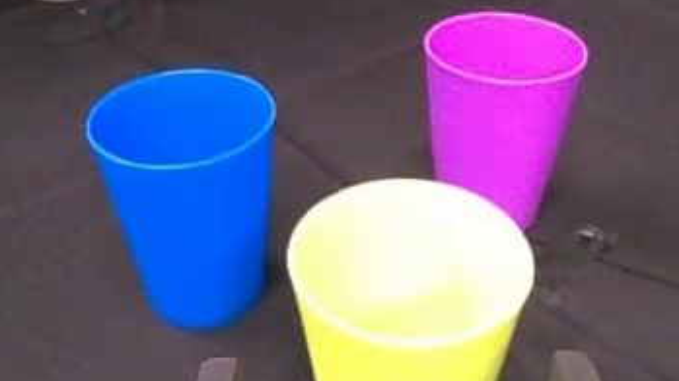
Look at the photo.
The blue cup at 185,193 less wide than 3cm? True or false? False
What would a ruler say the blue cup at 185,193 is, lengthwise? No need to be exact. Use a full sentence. The span of the blue cup at 185,193 along its longest direction is 9cm.
